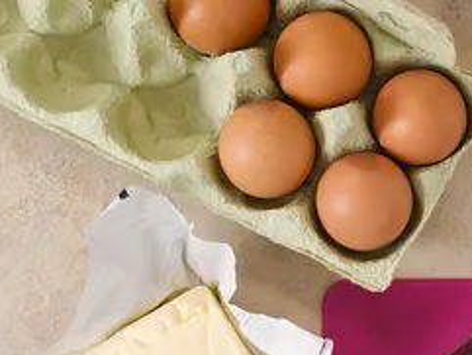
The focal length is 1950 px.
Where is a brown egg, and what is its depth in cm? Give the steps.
Pixel: (322, 59)
Opposite edges: (275, 61), (371, 59)
Span in the image = √((371 - 275)² + (61 - 59)²) = 96 px
Physical span ≈ 4.3 cm
Depth = focal length × physical span / span in the image = 1950 × 4.3 / 96 = 87.3 cm
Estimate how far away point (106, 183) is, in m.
0.942
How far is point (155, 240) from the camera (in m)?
0.917
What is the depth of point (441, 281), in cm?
94.5
